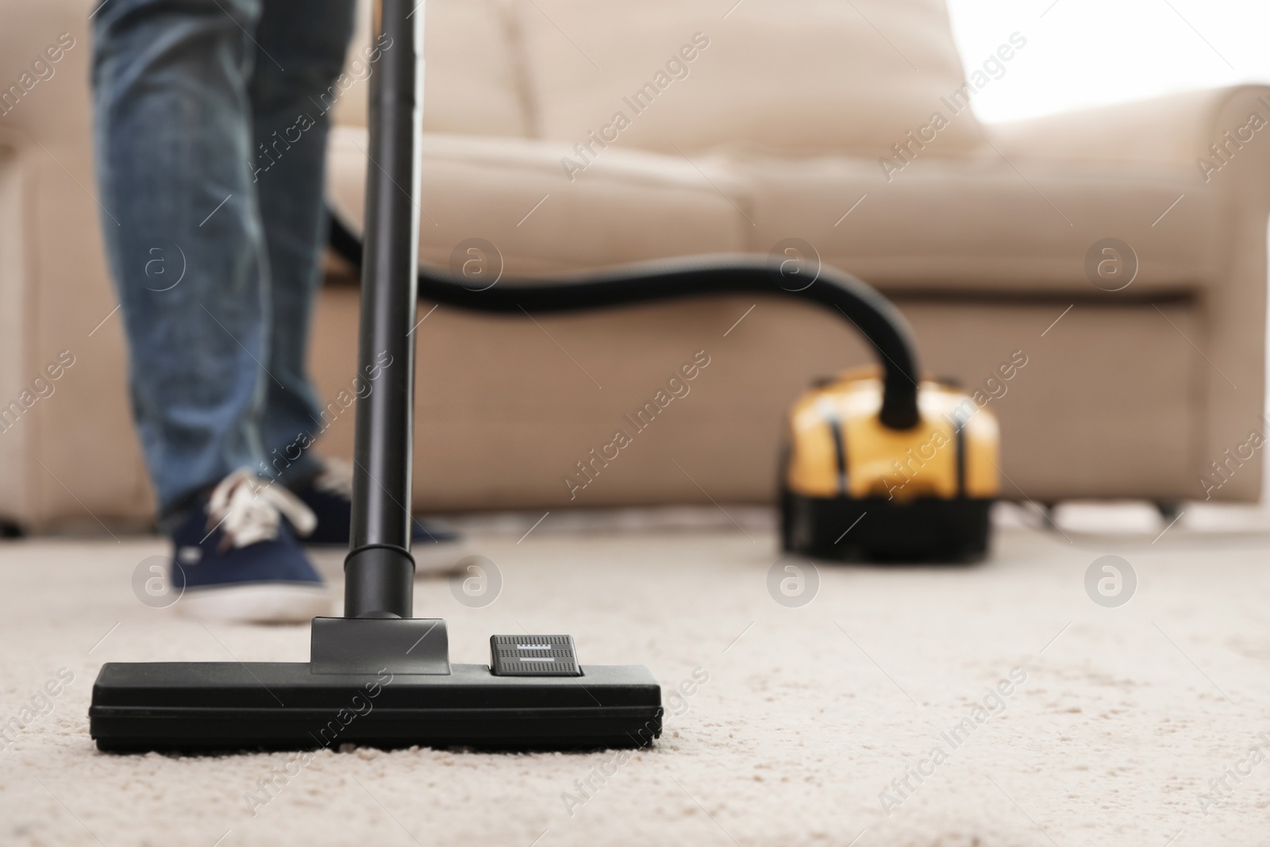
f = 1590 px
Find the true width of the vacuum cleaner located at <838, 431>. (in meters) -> approximately 0.28 metres
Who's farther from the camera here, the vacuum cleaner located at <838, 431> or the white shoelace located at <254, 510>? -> the vacuum cleaner
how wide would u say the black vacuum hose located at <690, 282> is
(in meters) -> approximately 0.04 metres
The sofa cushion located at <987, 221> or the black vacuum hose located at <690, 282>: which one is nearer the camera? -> the black vacuum hose
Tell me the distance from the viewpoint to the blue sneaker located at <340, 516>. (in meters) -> approximately 1.53 metres
